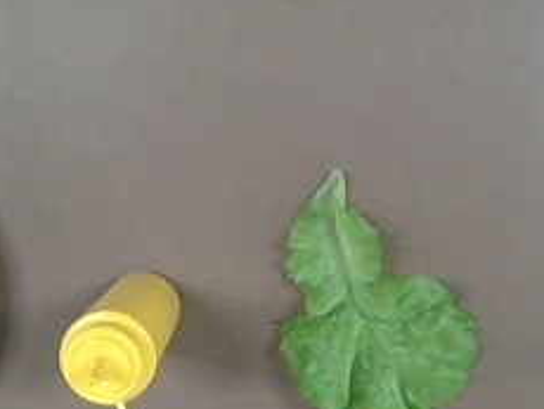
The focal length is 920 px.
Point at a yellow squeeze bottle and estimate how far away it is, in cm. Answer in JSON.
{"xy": [114, 341], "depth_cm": 43.6}
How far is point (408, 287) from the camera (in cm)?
56.8
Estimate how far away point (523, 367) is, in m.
0.593
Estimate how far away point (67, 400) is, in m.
0.599
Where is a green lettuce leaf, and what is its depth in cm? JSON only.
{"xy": [379, 346], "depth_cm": 57.5}
